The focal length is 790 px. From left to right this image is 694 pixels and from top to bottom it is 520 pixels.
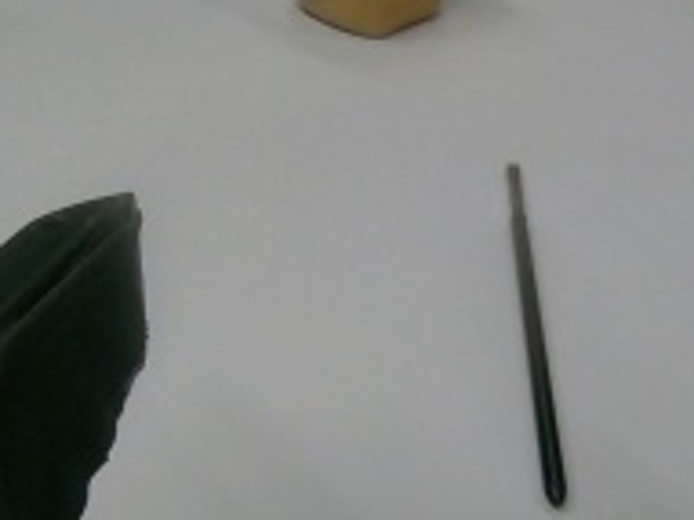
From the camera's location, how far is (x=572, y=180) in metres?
0.30

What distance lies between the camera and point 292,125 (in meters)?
0.34

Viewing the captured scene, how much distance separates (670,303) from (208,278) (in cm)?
15.1

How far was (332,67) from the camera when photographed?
15.03 inches

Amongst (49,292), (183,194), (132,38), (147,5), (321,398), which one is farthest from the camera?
(147,5)

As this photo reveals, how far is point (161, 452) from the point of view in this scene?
215mm

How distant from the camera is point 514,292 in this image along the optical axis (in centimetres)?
25.8

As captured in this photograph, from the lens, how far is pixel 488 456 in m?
0.21

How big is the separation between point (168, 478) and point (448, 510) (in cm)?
7.2

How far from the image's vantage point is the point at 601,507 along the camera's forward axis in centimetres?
19.8

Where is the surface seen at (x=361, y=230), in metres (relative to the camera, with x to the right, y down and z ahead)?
(0.006, -0.011, 0.284)

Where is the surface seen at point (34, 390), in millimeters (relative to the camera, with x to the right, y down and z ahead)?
(-27, 11, 71)

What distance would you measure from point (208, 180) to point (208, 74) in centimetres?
9.0

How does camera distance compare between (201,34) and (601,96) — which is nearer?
(601,96)

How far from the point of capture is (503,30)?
412 mm

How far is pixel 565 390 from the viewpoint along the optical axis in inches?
8.88

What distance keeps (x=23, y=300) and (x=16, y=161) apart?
277 millimetres

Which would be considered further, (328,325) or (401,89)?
(401,89)

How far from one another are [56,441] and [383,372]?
0.538 feet

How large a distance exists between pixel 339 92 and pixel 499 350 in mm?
170

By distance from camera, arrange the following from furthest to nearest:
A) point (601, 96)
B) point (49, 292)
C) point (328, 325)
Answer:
point (601, 96)
point (328, 325)
point (49, 292)

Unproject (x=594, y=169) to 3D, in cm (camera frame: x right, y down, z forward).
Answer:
(9.9, -3.7, 31.0)

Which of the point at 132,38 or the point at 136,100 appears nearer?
the point at 136,100
